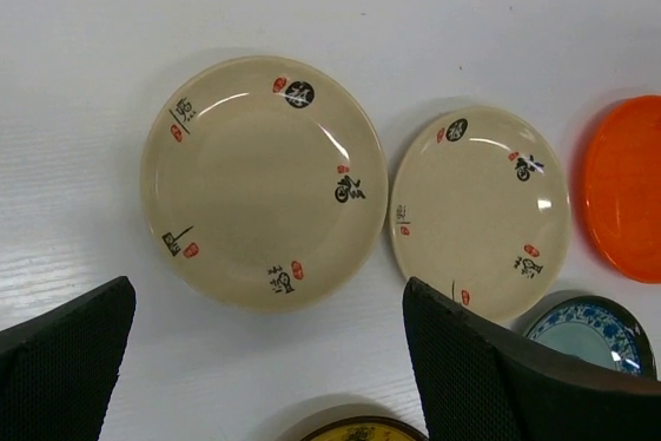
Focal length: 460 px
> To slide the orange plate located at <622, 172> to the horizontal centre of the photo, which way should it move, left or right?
left
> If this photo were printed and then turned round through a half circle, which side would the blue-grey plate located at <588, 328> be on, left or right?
left
